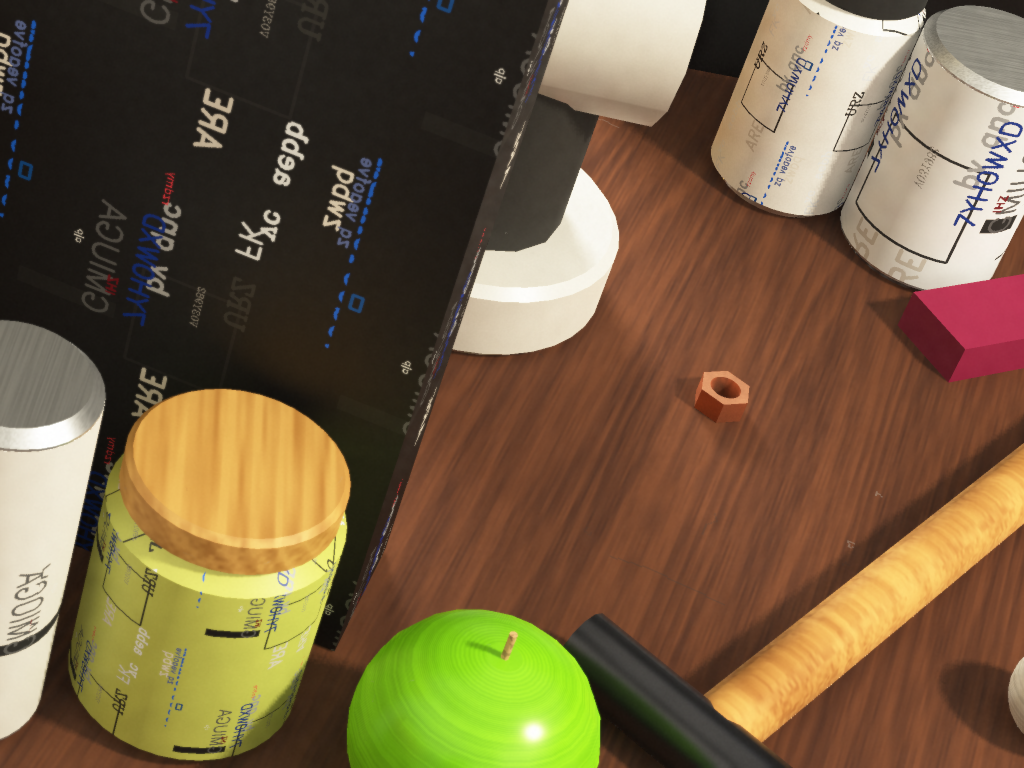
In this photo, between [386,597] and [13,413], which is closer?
[13,413]

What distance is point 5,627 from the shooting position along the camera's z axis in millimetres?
697

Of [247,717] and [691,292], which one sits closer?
[247,717]

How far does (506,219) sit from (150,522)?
0.910 ft

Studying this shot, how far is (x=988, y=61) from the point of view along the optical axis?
3.307 feet

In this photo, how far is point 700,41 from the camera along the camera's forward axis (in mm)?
1146

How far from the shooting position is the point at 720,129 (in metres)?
1.08

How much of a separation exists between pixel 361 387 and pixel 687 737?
164 millimetres

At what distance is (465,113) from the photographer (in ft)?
2.19

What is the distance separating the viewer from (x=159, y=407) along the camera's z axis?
28.45 inches

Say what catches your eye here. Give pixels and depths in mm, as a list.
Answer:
- nut [721,396]: 951 mm

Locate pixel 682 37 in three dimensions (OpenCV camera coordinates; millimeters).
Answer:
(62, -126, 868)

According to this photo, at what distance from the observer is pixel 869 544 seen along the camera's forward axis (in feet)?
3.03

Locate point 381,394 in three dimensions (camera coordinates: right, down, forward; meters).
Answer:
(-0.040, 0.003, 0.735)

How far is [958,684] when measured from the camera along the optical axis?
0.88 metres

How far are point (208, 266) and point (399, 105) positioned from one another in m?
0.09

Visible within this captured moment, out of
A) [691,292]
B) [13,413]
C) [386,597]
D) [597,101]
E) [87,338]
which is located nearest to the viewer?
[13,413]

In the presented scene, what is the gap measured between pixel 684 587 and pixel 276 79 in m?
0.28
